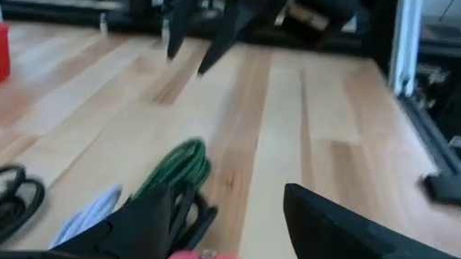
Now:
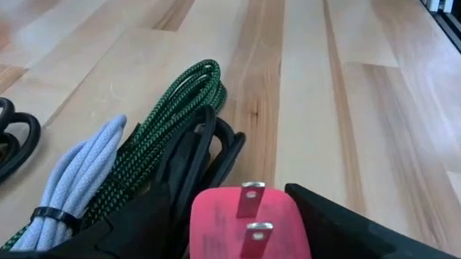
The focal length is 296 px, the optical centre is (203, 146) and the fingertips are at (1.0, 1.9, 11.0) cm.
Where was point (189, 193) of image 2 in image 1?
[167, 251]
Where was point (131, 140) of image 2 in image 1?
[124, 206]
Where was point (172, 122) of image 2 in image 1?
[162, 189]
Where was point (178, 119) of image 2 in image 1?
[167, 187]
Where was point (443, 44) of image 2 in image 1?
[402, 125]
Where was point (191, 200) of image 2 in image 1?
out of view
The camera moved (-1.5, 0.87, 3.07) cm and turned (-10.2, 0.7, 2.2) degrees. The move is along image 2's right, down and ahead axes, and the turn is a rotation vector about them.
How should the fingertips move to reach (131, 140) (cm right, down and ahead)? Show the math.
Match in image 1: (124, 206)
Lens distortion: small
With the camera's turn undone = (124, 206) rotated by (10.2, -0.7, -2.2) degrees = (123, 156)
Shift in y = 156 - 140 = 16 px
Pixels from centre = 156 - 146 = 10 px
Depth = (focal length × move down - pixels from centre × move ahead) / shift = (296 × 0.87 - 10 × 3.07) / 16 = (257.52 - 30.7) / 16 = 226.82 / 16 = 14.2 cm
Right of the camera = (x - centre x) × depth / focal length = (131 - 203) × 14.2 / 296 = -3.5 cm
Down from the camera = (y - centre y) × depth / focal length = (140 - 146) × 14.2 / 296 = -0.3 cm
From the fingertips = (right, down, depth) - fingertips = (-3.5, -0.3, 14.2) - (1.0, 1.9, 11.0) = (-4.5, -2.2, 3.2) cm
Would closing now pinch that exact spot? no
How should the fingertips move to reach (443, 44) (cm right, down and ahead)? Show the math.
Match in image 1: (402, 125)
Lens distortion: small
With the camera's turn undone = (402, 125) rotated by (10.2, -0.7, -2.2) degrees = (401, 63)
Shift in x = 401 - 443 = -42 px
Pixels from centre = 401 - 203 = 198 px
Depth = (focal length × move right - pixels from centre × move ahead) / shift = (296 × (-1.5) - 198 × 3.07) / (-42) = (-444 - 607.86) / (-42) = -1051.86 / (-42) = 25.0 cm
Right of the camera ≈ 20.6 cm
Down from the camera ≈ -8.8 cm
From the fingertips = (right, down, depth) - fingertips = (20.6, -8.8, 25.0) - (1.0, 1.9, 11.0) = (19.6, -10.7, 14.0) cm
Would closing now pinch that exact spot? no
